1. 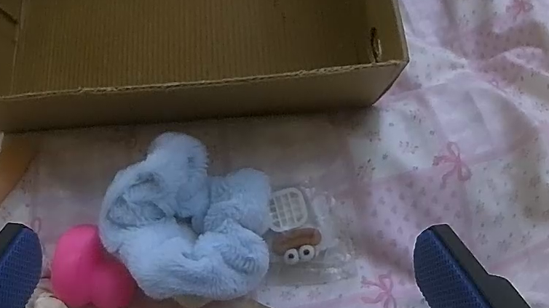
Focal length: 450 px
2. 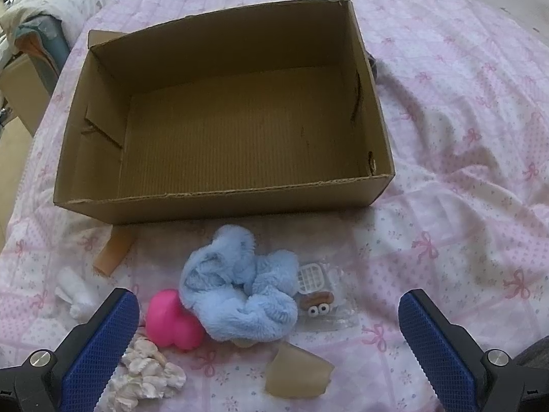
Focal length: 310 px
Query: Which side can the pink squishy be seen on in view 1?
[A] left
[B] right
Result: [A]
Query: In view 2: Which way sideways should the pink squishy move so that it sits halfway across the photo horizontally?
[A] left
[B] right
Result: [B]
